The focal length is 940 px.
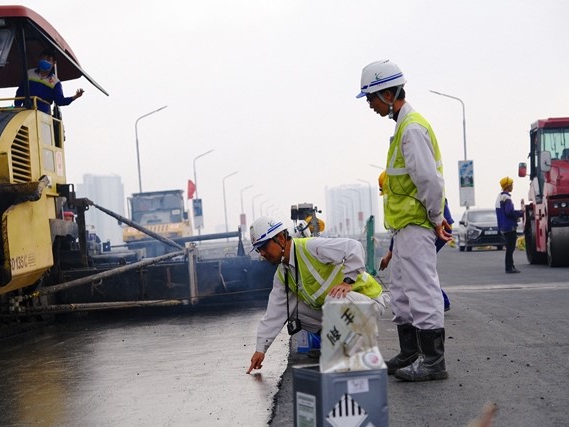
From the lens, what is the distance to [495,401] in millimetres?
5350

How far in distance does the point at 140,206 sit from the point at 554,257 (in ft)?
89.9

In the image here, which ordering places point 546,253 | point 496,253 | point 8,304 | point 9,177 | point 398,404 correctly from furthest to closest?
point 496,253
point 546,253
point 8,304
point 9,177
point 398,404

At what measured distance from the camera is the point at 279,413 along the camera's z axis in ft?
17.7

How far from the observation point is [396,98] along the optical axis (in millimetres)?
6419

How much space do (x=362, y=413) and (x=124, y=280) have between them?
9.39 m

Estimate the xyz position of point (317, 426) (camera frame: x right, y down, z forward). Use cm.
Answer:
(13, 85, 377)

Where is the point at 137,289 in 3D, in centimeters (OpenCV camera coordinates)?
(-199, 103, 1272)

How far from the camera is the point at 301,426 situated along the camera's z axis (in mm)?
3938

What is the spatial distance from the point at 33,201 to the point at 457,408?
5.67 meters

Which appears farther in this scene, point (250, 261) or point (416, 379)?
point (250, 261)

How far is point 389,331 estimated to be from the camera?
9.06 metres

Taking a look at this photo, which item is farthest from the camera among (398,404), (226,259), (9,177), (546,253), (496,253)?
(496,253)

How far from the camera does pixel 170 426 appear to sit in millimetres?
5276

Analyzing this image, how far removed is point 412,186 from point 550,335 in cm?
259

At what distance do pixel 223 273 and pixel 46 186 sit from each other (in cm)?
388

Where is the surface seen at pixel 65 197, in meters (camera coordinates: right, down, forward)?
(-2.54, -0.19, 10.91)

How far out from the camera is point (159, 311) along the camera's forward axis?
524 inches

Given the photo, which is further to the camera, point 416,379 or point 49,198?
point 49,198

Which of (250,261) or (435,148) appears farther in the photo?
(250,261)

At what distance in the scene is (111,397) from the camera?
639cm

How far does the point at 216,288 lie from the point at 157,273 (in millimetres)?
870

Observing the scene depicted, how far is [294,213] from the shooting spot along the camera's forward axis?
14.8 meters
